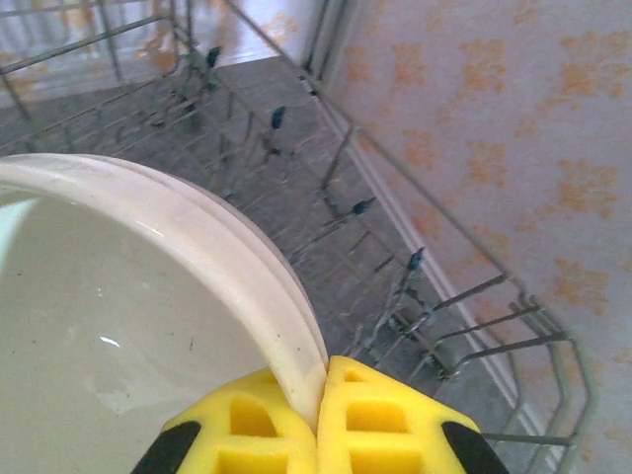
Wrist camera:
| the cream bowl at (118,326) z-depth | 5 inches |
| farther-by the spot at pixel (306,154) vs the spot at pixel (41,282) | 14 inches |
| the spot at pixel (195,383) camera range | 5 inches |
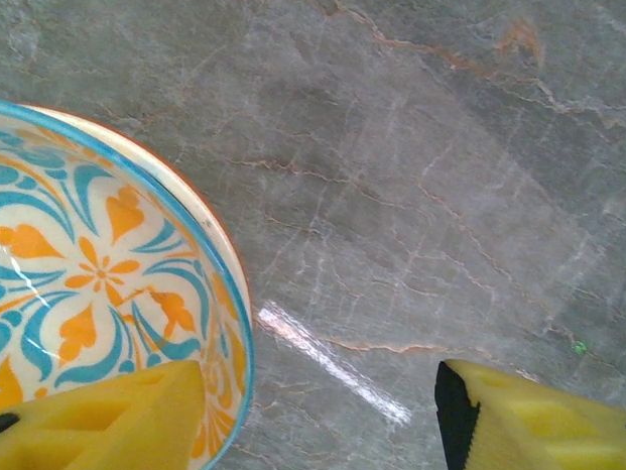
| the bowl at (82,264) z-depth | 5 inches |
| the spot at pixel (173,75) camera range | 6 inches |
